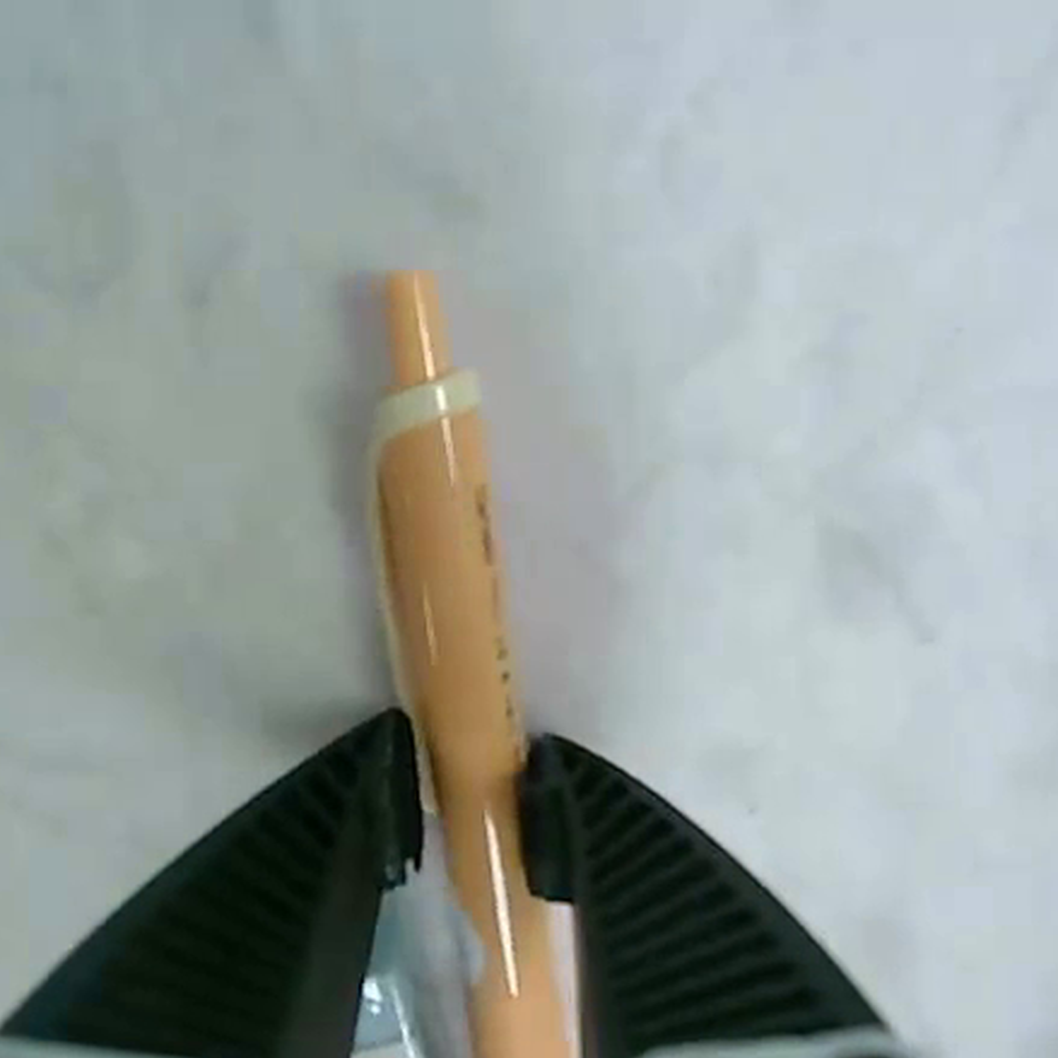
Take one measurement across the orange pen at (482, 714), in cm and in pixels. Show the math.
Actual span ≈ 1.2 cm
Endpoints: (415, 725), (520, 709)
Apparent span = √((520 - 415)² + (725 - 709)²) = 106 px
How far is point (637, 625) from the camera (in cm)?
11.7
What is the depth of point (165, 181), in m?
0.102
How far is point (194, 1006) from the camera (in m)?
0.084
